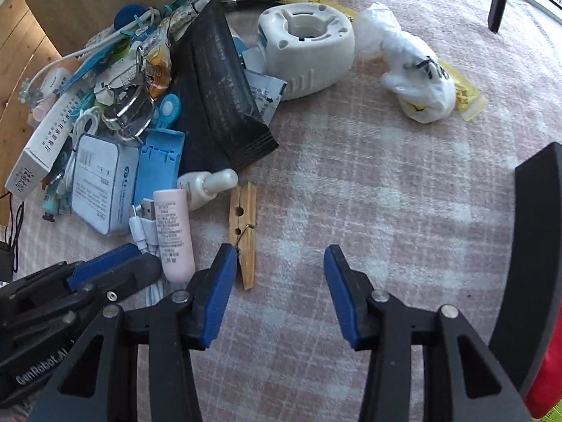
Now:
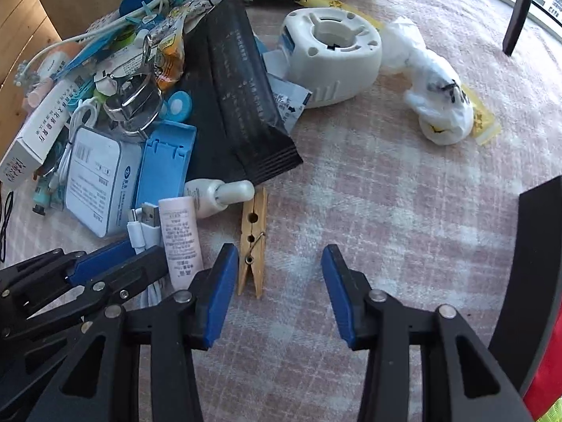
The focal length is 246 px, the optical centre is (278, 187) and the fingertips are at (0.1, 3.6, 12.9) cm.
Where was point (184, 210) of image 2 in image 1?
[172, 202]
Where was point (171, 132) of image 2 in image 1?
[163, 139]
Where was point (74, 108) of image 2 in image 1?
[76, 118]
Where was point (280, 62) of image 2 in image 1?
[258, 58]
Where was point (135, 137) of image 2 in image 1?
[132, 142]
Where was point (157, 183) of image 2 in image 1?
[153, 181]
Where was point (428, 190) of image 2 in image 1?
[413, 169]
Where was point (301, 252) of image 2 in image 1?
[288, 236]
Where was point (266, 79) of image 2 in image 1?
[243, 74]
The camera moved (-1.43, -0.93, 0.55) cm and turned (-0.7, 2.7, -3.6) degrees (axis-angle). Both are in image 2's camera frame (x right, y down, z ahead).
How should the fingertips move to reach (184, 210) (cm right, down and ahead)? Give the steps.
Same point in image 1: (172, 202)
Lens distortion: too large to triangulate
Estimated depth ≈ 11.7 cm
Right of the camera ≈ -4.7 cm
Down from the camera ≈ 1.1 cm
From the fingertips = (right, down, depth) - fingertips = (-4.7, 1.1, 11.7) - (0.1, 3.6, 12.9) = (-4.8, -2.5, -1.2) cm
Between the fingers? no
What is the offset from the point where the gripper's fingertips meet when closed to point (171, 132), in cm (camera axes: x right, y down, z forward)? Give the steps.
Same point in image 1: (163, 139)
Lens distortion: too large to triangulate
Estimated depth ≈ 13.5 cm
Right of the camera ≈ -6.4 cm
Down from the camera ≈ -3.3 cm
From the fingertips = (right, down, depth) - fingertips = (-6.4, -3.3, 13.5) - (0.1, 3.6, 12.9) = (-6.5, -6.9, 0.6) cm
Between the fingers? no
